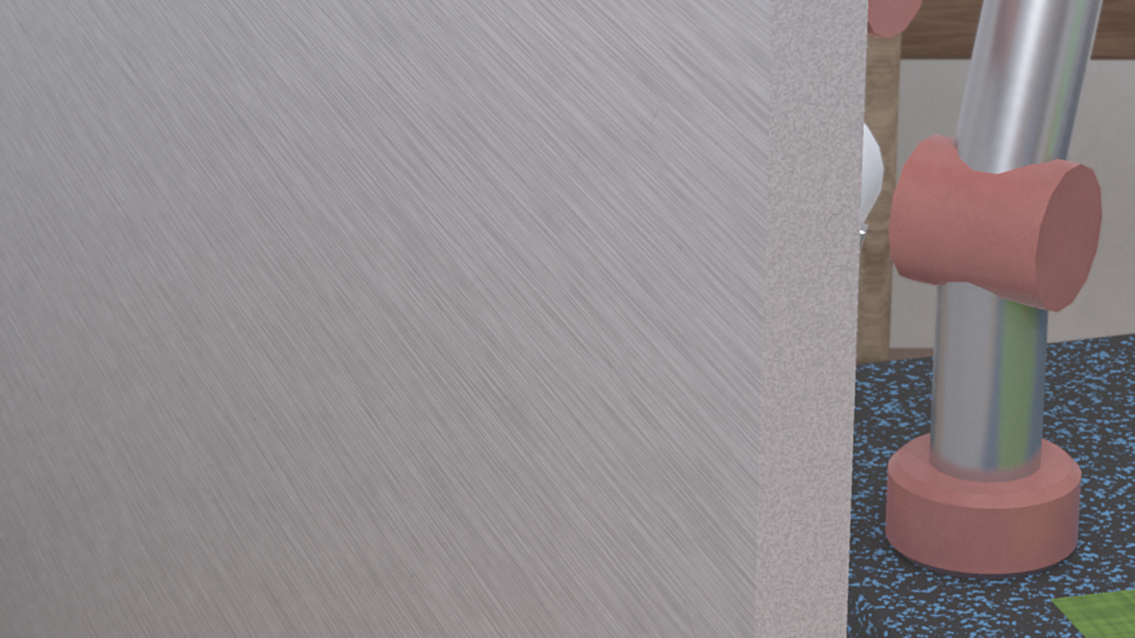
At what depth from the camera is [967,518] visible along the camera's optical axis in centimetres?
170.2

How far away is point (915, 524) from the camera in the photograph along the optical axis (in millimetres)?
1716

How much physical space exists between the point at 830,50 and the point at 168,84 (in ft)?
1.829

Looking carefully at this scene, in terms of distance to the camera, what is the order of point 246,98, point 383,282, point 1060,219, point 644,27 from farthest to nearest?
point 1060,219 → point 246,98 → point 383,282 → point 644,27

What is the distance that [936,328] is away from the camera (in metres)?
1.708

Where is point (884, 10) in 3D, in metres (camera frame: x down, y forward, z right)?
(-0.112, 1.640, 0.115)

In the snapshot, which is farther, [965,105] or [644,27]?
[965,105]

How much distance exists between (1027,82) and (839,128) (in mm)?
805

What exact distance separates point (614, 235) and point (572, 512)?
82mm

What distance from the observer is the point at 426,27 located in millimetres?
1106

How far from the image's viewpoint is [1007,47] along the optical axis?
1.676 meters

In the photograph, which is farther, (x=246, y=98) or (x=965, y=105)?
(x=965, y=105)

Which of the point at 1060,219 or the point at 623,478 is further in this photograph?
the point at 1060,219

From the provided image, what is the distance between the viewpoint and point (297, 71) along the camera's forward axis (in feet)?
4.060

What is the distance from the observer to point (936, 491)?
1707 mm

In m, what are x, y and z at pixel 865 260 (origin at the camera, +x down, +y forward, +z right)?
(-0.042, 3.196, 0.212)

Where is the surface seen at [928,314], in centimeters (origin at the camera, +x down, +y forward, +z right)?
(-0.5, 427.7, 34.3)

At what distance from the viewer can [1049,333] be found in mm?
4286

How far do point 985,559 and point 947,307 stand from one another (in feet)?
0.320

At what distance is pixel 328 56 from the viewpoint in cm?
120.2

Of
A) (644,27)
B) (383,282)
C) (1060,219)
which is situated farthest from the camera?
(1060,219)

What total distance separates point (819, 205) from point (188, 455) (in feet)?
1.889

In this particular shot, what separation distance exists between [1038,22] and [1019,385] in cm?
13.8
